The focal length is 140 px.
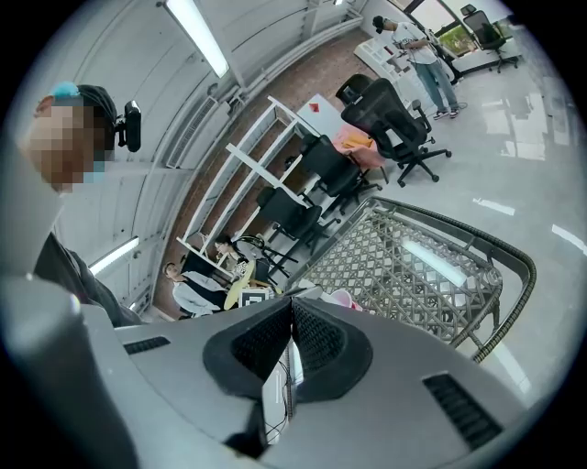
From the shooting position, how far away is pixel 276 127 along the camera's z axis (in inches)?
87.27

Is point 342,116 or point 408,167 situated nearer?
point 342,116

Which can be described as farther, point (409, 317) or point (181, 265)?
point (181, 265)

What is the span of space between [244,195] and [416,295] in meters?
2.85

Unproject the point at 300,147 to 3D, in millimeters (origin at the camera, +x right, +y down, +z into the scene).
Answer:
(94, -1228, 1826)

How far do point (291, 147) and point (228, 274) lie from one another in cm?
272.1

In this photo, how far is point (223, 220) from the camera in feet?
7.59

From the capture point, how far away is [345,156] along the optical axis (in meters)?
1.68

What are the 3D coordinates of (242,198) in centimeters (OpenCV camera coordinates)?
(-102.3, -69.0, 264.1)

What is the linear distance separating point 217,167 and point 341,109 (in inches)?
106.25

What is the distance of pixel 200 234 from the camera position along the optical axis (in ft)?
9.09

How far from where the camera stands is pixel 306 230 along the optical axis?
164.8 cm

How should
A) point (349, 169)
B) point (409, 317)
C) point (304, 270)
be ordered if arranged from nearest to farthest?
point (409, 317)
point (304, 270)
point (349, 169)

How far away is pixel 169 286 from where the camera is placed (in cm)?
335.1

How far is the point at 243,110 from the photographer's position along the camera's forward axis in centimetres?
204.7

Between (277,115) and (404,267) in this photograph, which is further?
(277,115)

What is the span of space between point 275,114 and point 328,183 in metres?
1.57

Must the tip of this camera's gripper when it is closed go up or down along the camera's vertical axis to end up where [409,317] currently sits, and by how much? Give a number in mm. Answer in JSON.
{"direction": "down", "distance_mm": 120}

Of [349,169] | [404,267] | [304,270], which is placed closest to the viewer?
[404,267]

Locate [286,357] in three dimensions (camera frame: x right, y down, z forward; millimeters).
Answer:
(-26, 442, 393)

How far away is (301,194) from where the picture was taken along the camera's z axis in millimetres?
1755

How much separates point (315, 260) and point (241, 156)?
193.9 centimetres

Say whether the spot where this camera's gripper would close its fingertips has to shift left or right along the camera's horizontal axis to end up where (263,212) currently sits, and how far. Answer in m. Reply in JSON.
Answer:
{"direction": "left", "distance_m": 0.428}

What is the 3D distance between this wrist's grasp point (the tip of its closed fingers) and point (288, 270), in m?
2.21

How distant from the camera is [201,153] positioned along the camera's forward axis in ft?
6.85

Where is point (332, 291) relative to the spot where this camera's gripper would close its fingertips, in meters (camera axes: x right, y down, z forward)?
(0.138, 0.148, 0.338)

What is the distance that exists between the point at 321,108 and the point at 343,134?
53.9cm
